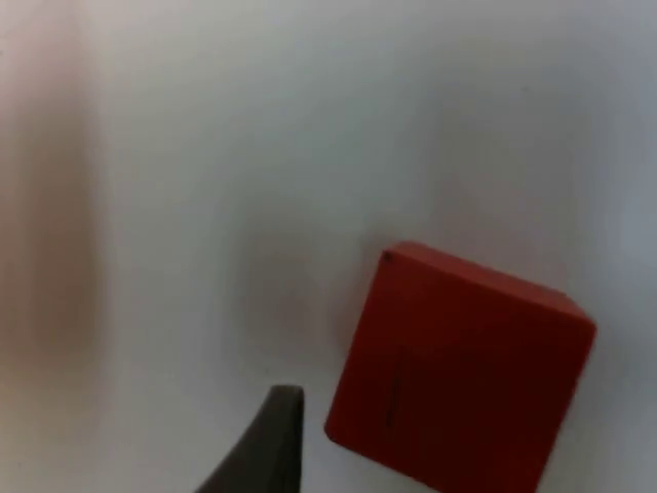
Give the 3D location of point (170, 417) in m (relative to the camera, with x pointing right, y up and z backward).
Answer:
(-0.055, -0.054, -0.222)

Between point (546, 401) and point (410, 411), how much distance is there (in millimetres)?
31

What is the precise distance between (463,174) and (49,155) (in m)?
0.15

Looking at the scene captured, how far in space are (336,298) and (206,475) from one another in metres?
0.08

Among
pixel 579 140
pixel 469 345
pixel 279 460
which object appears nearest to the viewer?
pixel 279 460

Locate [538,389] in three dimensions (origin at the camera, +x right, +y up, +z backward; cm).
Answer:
(4.8, -2.8, -14.2)

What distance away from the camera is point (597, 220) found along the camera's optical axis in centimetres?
18.5

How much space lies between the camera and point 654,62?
7.04 inches

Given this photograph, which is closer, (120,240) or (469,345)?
(469,345)

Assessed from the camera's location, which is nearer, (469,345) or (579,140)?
(469,345)

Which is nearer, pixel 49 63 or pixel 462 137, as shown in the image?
pixel 462 137

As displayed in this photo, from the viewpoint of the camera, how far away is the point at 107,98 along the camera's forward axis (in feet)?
0.73

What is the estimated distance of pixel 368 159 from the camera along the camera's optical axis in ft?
0.66

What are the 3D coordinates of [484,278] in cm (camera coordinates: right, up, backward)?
(3.9, -0.4, -15.8)

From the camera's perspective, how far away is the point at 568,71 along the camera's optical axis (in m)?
0.18

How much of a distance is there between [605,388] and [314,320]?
90 millimetres

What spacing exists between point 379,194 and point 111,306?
0.344ft

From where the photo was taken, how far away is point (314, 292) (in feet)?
0.68

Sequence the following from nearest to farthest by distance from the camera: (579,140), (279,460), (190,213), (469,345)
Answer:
(279,460), (469,345), (579,140), (190,213)

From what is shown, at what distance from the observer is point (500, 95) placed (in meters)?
0.19

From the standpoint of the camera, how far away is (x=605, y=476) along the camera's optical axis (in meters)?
0.19

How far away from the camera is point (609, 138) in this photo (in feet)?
0.60

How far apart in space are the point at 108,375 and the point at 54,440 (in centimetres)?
3.4
